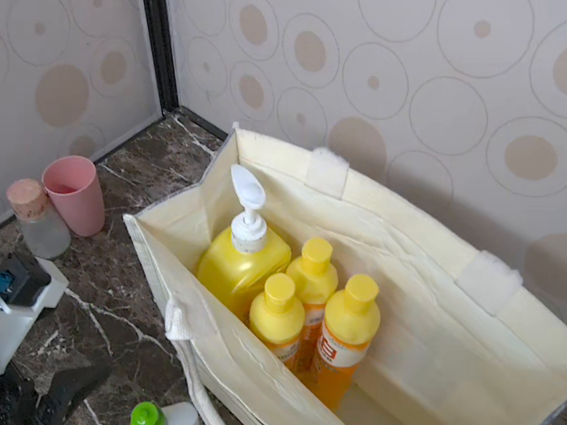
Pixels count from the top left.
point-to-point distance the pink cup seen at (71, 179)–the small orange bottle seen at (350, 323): 50.4 centimeters
